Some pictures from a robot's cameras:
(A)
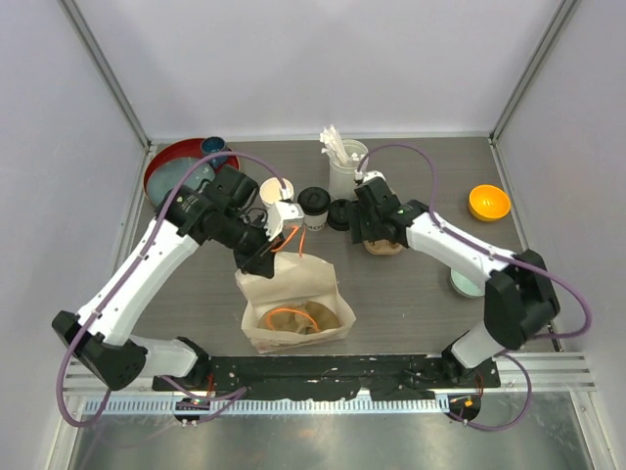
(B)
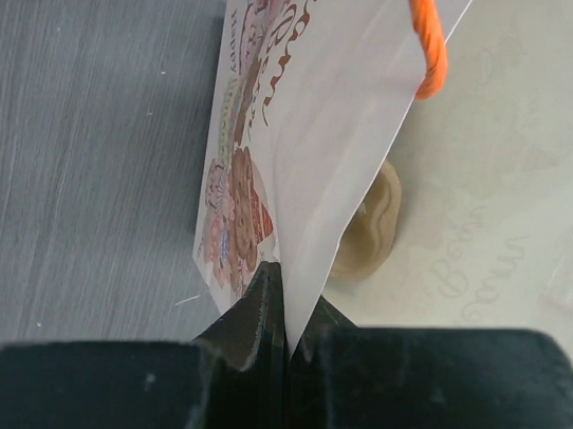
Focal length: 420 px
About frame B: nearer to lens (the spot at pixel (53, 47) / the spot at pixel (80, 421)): the spot at pixel (80, 421)
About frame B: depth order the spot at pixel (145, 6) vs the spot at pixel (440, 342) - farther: the spot at pixel (145, 6)
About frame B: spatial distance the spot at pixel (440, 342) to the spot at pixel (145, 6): 357 mm
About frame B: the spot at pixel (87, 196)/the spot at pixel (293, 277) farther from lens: the spot at pixel (87, 196)
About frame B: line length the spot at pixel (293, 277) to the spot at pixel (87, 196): 290 mm
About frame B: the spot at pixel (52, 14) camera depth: 307 mm
